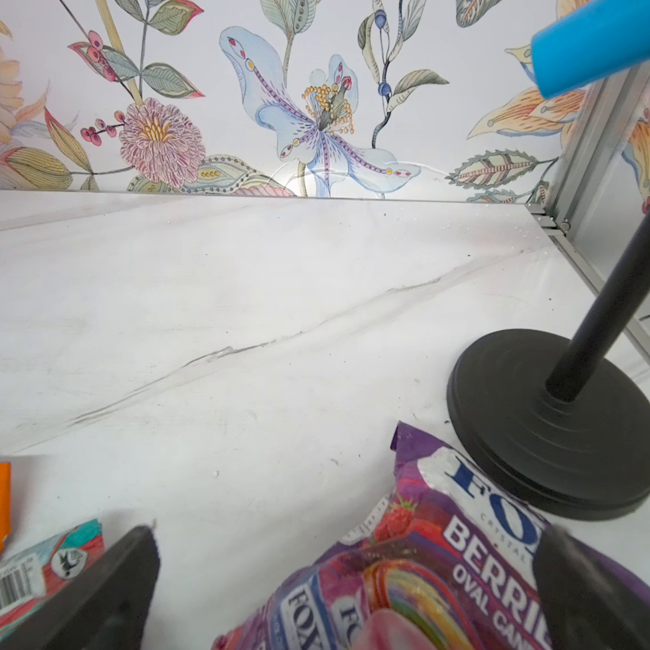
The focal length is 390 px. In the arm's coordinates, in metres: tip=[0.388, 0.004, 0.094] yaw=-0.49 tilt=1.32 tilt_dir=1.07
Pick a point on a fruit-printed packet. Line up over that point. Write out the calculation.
Fruit-printed packet: pixel (412, 610)
Going straight down, the gripper lands at: (332, 605)
Gap right in the image ≈ 0.026 m
Gap up in the image ≈ -0.001 m
Image right, in the arm's axes = (cos(yaw), sin(yaw)) = (cos(-0.49), sin(-0.49)) = (0.882, -0.471)
Image up, in the arm's axes = (-sin(yaw), cos(yaw)) = (0.471, 0.882)
Move = gap right × image right + gap up × image up = 0.026 × (0.882, -0.471) + (-0.001) × (0.471, 0.882) = (0.022, -0.013) m
Goal = tip + move = (0.388, 0.004) + (0.022, -0.013) = (0.410, -0.009) m
Length of the move = √(0.022² + (-0.013)²) = 0.026 m
Lined up before moving (within 0.02 m)? 0.026 ≥ 0.02, so no
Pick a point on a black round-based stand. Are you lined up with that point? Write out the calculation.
Black round-based stand: pixel (577, 456)
Going straight down, the gripper lands at: (332, 605)
Gap right in the image ≈ 0.123 m
Gap up in the image ≈ 0.067 m
Image right, in the arm's axes = (cos(yaw), sin(yaw)) = (cos(-0.49), sin(-0.49)) = (0.882, -0.471)
Image up, in the arm's axes = (-sin(yaw), cos(yaw)) = (0.471, 0.882)
Move = gap right × image right + gap up × image up = 0.123 × (0.882, -0.471) + 0.067 × (0.471, 0.882) = (0.140, 0.001) m
Goal = tip + move = (0.388, 0.004) + (0.140, 0.001) = (0.528, 0.005) m
Length of the move = √(0.140² + 0.001²) = 0.140 m
Lined up (within 0.02 m)? 0.140 ≥ 0.02, so no
